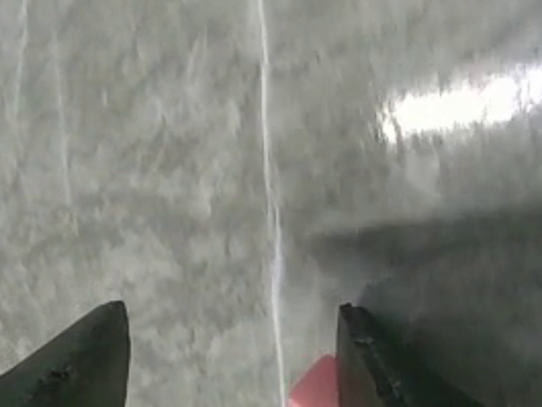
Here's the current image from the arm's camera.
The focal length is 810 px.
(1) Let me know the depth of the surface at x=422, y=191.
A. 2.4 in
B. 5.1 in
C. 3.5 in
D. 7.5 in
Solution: B
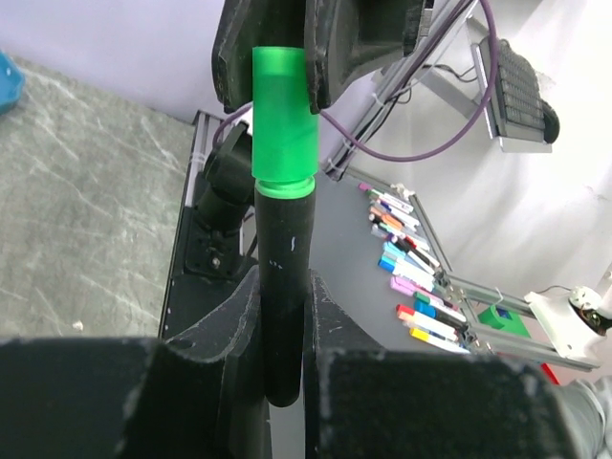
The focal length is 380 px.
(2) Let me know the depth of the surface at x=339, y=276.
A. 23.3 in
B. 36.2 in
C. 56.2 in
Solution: A
